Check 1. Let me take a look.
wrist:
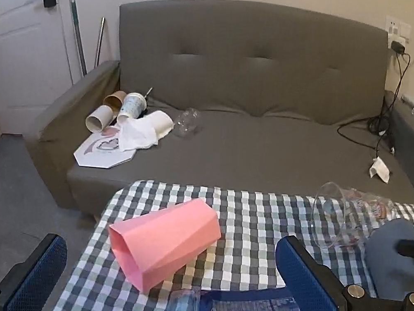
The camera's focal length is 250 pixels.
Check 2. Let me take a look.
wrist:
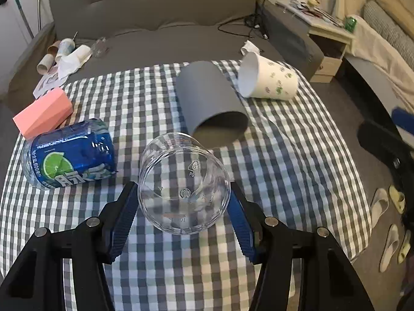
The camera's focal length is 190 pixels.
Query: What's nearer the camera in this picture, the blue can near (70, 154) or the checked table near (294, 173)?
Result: the blue can
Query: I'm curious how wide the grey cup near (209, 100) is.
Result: 6.8 cm
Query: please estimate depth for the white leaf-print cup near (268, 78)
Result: 23.0 cm
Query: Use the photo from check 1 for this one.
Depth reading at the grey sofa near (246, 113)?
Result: 96.4 cm
